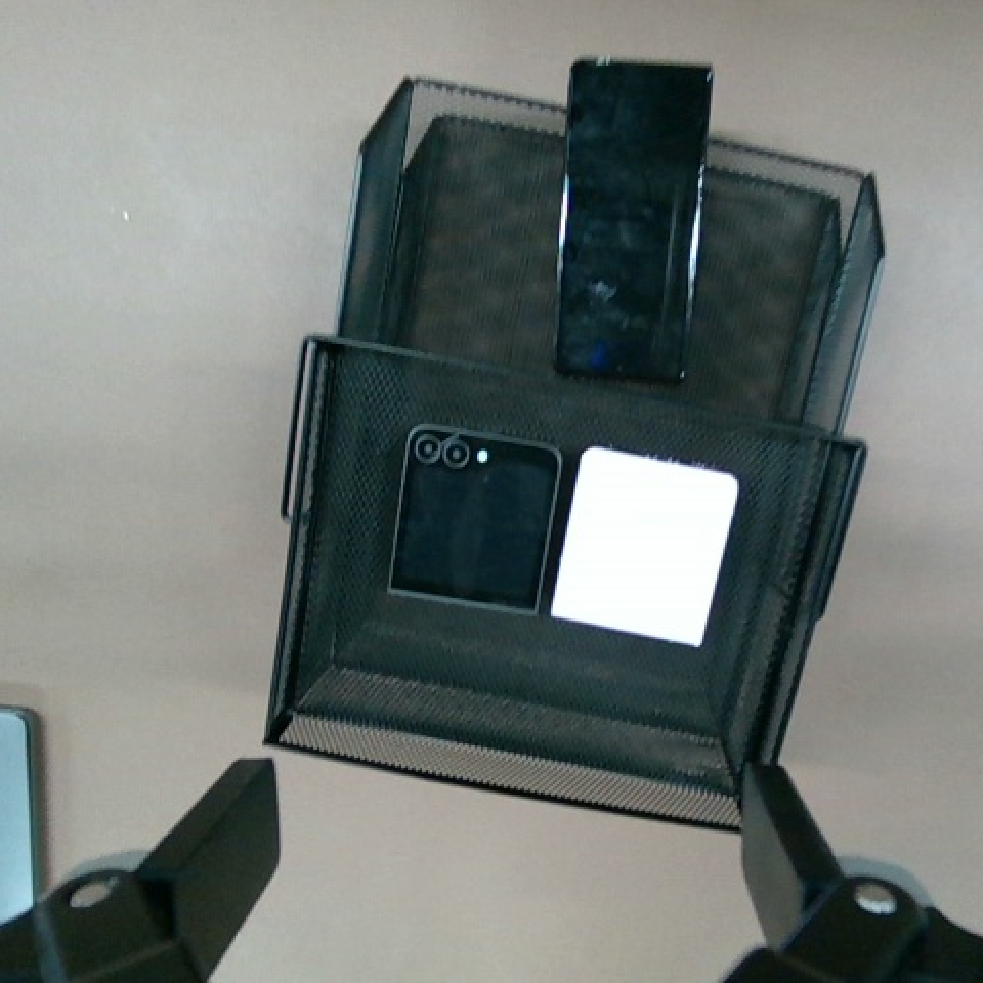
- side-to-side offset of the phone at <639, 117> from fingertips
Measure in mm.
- right: 46 millimetres
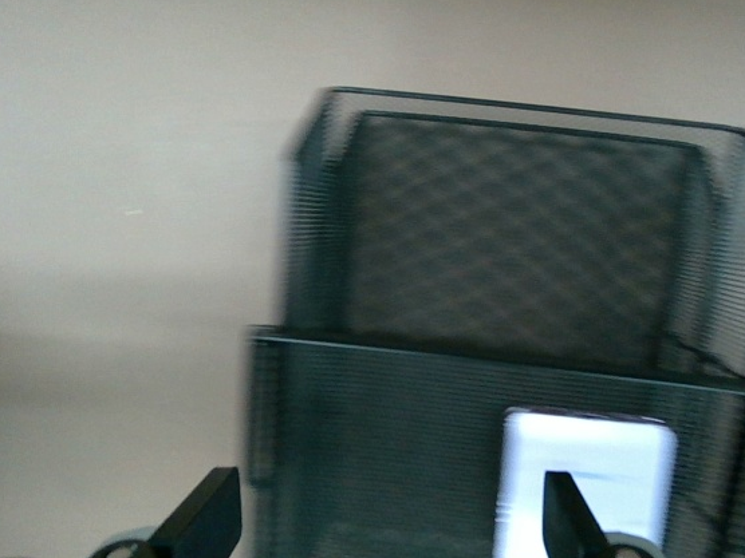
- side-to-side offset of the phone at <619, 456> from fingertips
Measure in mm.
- right: 102 millimetres
